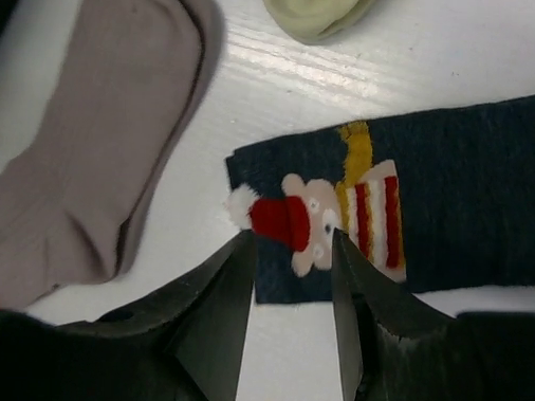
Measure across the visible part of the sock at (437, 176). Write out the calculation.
Actual span: about 7.7 cm
Opposite edges: (427, 113), (455, 288)
Span in pixels = sqrt((455 - 427)^2 + (288 - 113)^2) = 177 px
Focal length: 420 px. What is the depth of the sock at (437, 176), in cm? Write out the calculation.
Depth = focal length * actual span / span in pixels = 420 * 7.7 / 177 = 18.3 cm
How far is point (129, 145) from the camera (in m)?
0.23
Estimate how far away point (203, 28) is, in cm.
20.2
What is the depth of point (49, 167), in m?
0.24
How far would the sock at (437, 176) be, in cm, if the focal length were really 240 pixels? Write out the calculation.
Depth = focal length * actual span / span in pixels = 240 * 7.7 / 177 = 10.4 cm
